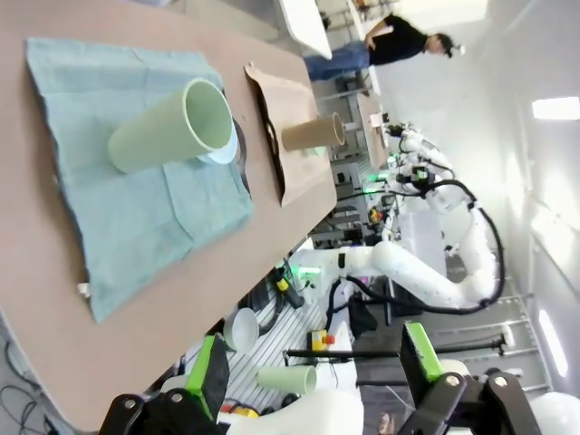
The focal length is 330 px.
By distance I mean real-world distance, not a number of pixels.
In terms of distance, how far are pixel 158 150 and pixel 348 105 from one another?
4079 millimetres

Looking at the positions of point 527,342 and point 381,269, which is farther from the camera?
point 527,342

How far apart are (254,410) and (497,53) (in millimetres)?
4841

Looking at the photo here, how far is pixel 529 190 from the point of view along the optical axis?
3466 millimetres

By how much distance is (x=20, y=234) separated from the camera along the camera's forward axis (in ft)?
0.895

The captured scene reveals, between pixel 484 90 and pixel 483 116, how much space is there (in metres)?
0.390

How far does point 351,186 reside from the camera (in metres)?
2.661

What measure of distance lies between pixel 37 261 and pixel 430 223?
106.85 inches

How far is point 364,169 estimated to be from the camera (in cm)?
263.8

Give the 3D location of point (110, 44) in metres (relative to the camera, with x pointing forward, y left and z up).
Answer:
(0.398, 0.274, 0.272)

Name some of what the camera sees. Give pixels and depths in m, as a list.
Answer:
- green tumbler (168,127): 0.321 m

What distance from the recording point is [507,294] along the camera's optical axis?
394.9 cm

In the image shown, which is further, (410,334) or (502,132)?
(502,132)

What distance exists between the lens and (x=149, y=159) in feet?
1.211

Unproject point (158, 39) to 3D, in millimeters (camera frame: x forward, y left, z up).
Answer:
(494, 236, 328)

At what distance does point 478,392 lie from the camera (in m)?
0.082

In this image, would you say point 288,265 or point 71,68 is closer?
point 71,68

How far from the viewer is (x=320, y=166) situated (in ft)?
3.608
